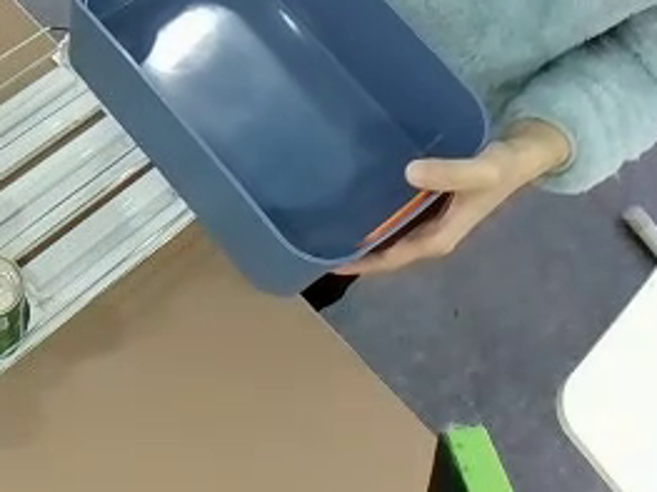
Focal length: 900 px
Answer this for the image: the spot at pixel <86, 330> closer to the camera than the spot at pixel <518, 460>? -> yes
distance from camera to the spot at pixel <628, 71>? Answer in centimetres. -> approx. 71.6 cm
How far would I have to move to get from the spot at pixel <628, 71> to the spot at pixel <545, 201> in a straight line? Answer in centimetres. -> approx. 144.8 cm
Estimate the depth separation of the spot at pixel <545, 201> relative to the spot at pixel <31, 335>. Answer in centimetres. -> approx. 137.0 cm
